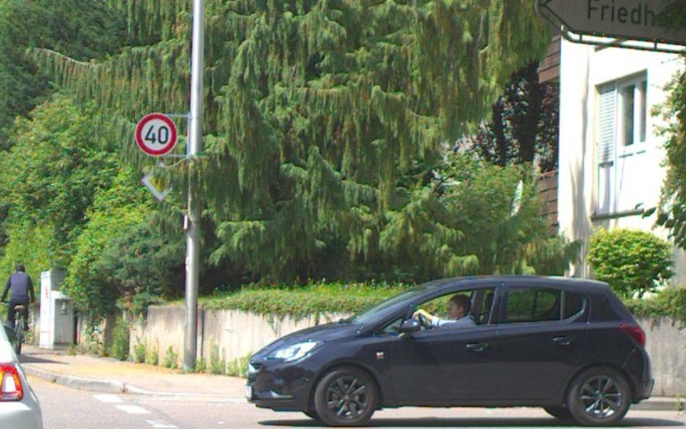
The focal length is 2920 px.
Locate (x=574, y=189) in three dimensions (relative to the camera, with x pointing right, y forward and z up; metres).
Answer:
(4.05, 51.52, 0.43)

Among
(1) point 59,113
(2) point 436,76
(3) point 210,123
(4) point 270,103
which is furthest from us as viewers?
(1) point 59,113

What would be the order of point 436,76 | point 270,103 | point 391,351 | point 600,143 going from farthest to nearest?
point 600,143 > point 436,76 > point 270,103 > point 391,351

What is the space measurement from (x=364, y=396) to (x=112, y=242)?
22076 mm

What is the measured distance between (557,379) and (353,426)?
2053mm

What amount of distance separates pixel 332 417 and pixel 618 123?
18.7 m

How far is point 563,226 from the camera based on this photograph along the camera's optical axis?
4795 cm

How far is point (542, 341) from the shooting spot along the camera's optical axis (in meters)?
28.6

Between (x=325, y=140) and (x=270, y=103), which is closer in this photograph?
(x=270, y=103)

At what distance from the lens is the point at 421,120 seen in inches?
1643

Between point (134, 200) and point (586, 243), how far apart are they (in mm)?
12315

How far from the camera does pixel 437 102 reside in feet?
137

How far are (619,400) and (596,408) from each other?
239 mm

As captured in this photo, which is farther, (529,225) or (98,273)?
(98,273)

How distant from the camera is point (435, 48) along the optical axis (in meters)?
41.8

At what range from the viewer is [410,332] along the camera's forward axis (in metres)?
28.5

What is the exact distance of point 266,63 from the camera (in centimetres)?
3889

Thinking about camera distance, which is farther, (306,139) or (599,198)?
(599,198)

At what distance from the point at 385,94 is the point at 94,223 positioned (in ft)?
43.3

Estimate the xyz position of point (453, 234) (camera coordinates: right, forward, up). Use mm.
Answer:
(1564, 41525, -288)

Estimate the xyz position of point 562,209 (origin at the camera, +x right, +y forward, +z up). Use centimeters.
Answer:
(370, 4966, 8)

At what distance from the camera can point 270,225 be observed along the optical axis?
3969cm

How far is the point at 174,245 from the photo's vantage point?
47.0 metres
